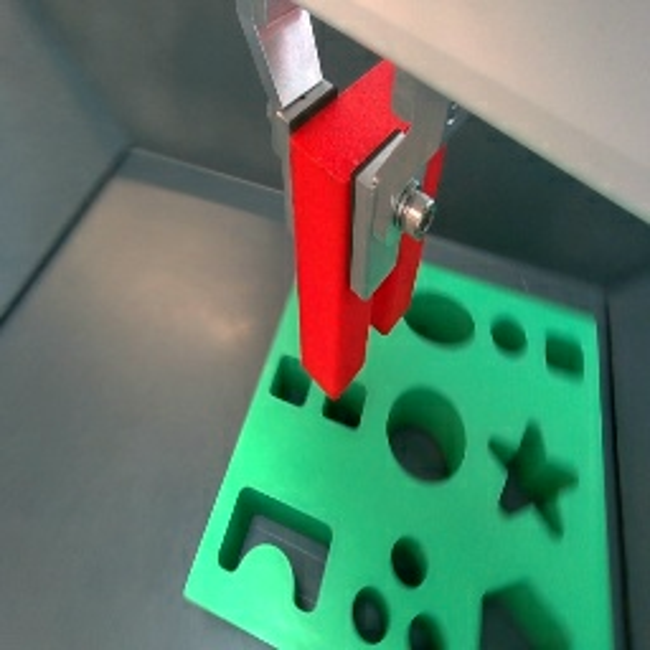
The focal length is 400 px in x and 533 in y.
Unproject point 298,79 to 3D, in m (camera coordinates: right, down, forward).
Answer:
(-0.006, -0.059, 0.127)

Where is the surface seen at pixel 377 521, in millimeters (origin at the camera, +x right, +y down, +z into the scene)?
(36, 89, 239)

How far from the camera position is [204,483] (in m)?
0.300

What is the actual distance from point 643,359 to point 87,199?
1.830 ft

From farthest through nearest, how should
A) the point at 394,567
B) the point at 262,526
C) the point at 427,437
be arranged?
1. the point at 427,437
2. the point at 262,526
3. the point at 394,567

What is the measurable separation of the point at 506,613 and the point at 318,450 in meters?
0.143

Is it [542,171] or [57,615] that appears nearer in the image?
[57,615]

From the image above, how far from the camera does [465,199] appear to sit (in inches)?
14.66

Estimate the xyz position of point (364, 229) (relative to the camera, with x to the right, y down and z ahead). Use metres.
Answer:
(0.014, -0.022, 0.120)

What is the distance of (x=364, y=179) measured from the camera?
0.112 m

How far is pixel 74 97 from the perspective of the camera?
0.450 metres

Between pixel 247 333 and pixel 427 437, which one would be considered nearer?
pixel 427 437

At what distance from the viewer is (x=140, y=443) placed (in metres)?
0.314

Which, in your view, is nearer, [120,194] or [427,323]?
[427,323]

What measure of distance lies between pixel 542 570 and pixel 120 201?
454mm

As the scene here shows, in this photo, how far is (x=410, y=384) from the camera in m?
0.278

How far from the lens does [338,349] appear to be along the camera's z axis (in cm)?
16.6

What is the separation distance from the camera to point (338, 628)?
0.215 m

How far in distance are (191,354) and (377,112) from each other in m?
0.266

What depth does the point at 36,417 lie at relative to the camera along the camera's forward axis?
324 mm

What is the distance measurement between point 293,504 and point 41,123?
16.66 inches

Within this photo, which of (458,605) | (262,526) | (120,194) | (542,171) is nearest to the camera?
(458,605)

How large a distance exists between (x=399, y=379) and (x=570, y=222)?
0.202m
